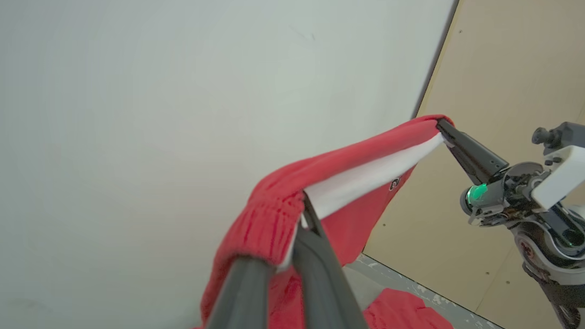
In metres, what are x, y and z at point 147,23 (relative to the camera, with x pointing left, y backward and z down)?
(0.137, -0.232, -0.133)

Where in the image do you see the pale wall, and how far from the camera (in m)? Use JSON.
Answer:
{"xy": [95, 106], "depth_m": 0.224}

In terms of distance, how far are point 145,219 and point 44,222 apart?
0.093 metres

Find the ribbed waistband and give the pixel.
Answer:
(267,224)

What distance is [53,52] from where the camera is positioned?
0.191m

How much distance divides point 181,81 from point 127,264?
8.64 inches

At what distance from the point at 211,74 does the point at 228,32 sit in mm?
53

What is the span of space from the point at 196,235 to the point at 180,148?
129 millimetres

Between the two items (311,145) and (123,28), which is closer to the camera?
(123,28)

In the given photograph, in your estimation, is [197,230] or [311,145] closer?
[197,230]

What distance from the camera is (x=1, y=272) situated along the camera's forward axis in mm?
208

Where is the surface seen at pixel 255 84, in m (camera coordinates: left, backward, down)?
(0.049, -0.344, -0.106)

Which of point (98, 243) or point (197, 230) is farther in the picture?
point (197, 230)

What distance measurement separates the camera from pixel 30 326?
0.777 feet

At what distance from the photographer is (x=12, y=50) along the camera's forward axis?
0.172 meters

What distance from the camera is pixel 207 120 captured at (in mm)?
311

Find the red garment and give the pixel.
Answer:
(358, 160)

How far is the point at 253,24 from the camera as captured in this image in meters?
0.313

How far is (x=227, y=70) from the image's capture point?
0.308m

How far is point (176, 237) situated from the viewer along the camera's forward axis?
33.1 cm
